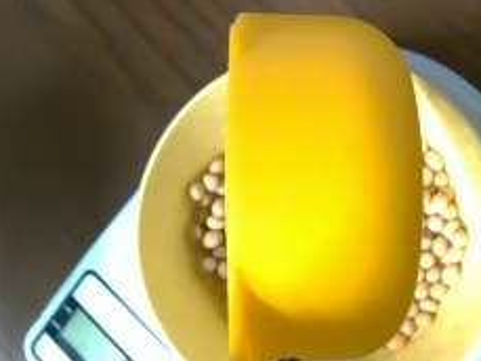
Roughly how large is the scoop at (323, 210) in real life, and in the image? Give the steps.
Real size ≈ 5.5 cm
Opposite edges: (320, 18), (326, 360)
Apparent size = √((326 - 320)² + (360 - 18)²) = 342 px
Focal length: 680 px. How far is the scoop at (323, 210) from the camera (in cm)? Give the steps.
Distance = focal length · real size / apparent size = 680 · 5.5 / 342 = 10.9 cm
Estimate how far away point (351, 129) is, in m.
0.102
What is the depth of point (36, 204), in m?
0.340
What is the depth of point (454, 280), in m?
0.233
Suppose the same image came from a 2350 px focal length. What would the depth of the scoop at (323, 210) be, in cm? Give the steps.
Distance = focal length · real size / apparent size = 2350 · 5.5 / 342 = 37.8 cm
